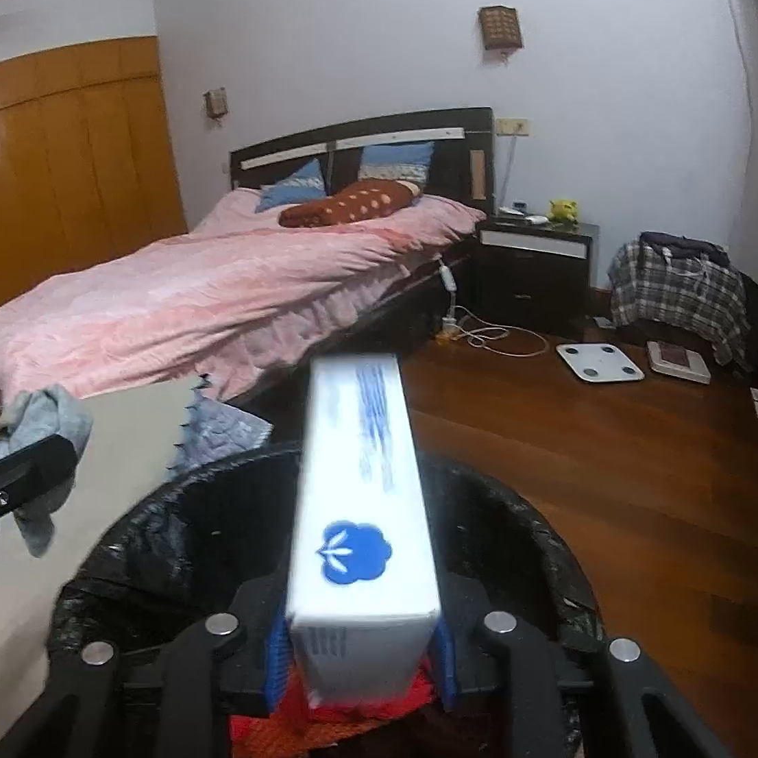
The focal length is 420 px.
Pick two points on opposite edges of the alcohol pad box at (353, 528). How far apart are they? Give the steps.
Physical size ~ 3.0 cm
Opposite edges: (293, 537), (426, 519)
Size in the image = sqrt((426 - 293)**2 + (537 - 519)**2) = 134 px
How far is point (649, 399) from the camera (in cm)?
121.7
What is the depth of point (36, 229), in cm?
220.9
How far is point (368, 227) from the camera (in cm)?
140.2
